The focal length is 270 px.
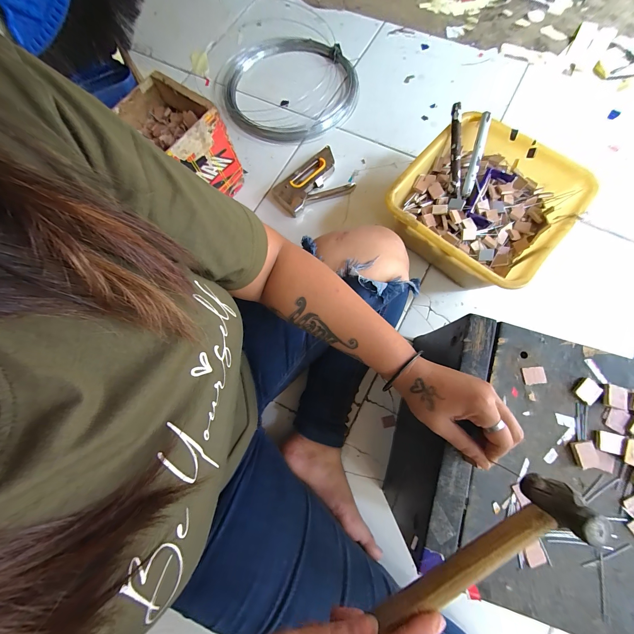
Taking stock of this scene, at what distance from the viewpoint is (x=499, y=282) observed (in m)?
0.415

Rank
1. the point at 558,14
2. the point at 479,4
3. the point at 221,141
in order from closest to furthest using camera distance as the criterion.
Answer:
1. the point at 221,141
2. the point at 558,14
3. the point at 479,4

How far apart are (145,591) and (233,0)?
1.336 metres

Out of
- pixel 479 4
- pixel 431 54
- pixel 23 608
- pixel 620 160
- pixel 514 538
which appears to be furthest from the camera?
pixel 479 4

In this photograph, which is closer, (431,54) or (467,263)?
(467,263)

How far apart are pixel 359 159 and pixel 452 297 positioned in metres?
0.389

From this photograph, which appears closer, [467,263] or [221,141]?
[467,263]

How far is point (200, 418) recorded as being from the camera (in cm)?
19.1

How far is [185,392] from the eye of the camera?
0.188m

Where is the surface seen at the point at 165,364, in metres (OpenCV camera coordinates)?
(-0.095, 0.030, 0.168)

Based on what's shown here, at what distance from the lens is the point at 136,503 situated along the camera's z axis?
5.96 inches

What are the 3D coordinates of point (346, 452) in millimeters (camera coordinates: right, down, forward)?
(53, 246, 481)

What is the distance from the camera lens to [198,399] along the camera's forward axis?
0.192 metres

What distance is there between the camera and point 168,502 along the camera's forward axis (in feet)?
0.519

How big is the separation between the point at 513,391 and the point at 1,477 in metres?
0.402

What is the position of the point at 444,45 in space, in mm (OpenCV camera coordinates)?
(345, -734, 718)

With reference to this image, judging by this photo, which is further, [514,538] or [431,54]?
[431,54]

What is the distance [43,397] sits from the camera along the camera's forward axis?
131 mm

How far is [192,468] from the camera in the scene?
0.182 meters

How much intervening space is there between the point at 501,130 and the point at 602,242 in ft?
1.018

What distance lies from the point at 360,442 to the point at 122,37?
1.120 metres

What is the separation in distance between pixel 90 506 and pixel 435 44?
3.640 ft

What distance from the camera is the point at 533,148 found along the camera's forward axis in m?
0.479
